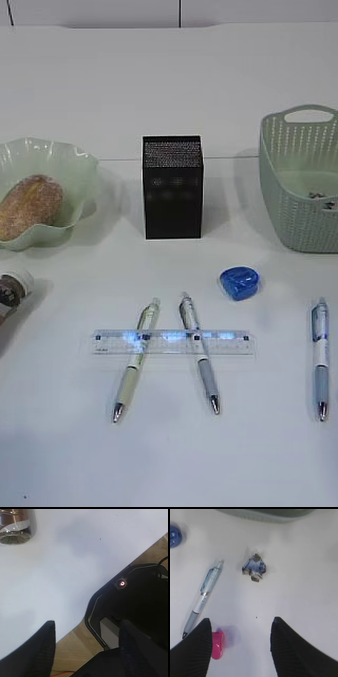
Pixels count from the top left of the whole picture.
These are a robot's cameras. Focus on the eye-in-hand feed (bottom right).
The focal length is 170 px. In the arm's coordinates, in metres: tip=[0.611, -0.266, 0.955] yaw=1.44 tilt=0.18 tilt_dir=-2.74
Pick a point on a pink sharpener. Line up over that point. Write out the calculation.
Pink sharpener: pixel (217, 644)
Going straight down, the gripper lands at: (247, 575)
Gap right in the picture ≈ -0.043 m
Gap up in the picture ≈ -0.101 m
Picture right, in the arm's axes = (cos(yaw), sin(yaw)) = (cos(1.44), sin(1.44)) = (0.130, 0.991)
Picture up, in the arm's axes = (-sin(yaw), cos(yaw)) = (-0.991, 0.130)
Move = gap right * picture right + gap up * picture up = -0.043 * (0.130, 0.991) + (-0.101) * (-0.991, 0.130) = (0.095, -0.056) m
Goal = tip + move = (0.611, -0.266) + (0.095, -0.056) = (0.706, -0.322) m
Length of the move = sqrt(0.095^2 + (-0.056)^2) = 0.110 m
Already lined up (within 0.02 m)? 0.110 >= 0.02, so no
